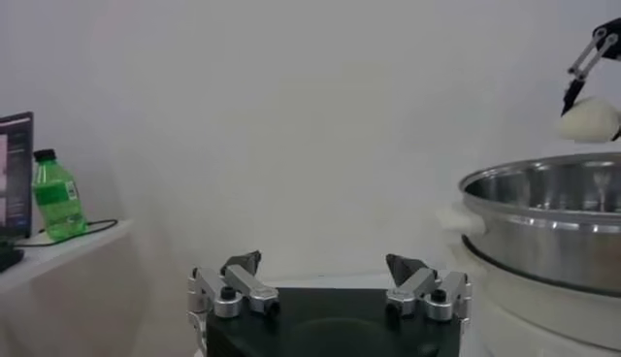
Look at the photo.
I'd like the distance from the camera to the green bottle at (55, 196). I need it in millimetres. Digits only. 589
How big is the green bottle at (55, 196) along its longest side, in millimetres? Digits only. 170
